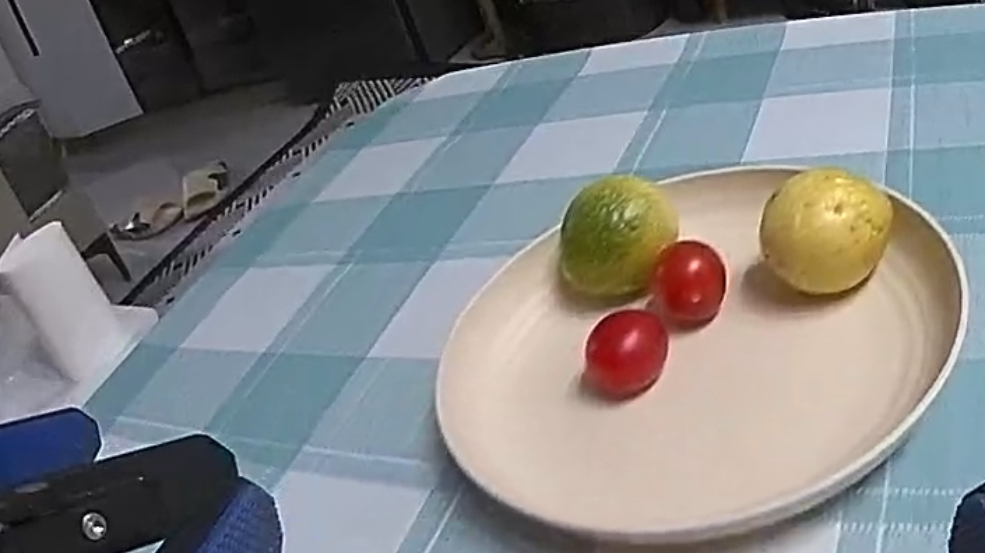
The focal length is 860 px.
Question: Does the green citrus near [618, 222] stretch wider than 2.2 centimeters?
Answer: yes

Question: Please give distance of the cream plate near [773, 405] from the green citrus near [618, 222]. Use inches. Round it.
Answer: roughly 4 inches

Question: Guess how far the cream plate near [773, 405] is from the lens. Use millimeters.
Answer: roughly 310 millimeters

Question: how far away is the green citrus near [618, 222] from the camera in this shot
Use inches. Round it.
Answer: roughly 14 inches

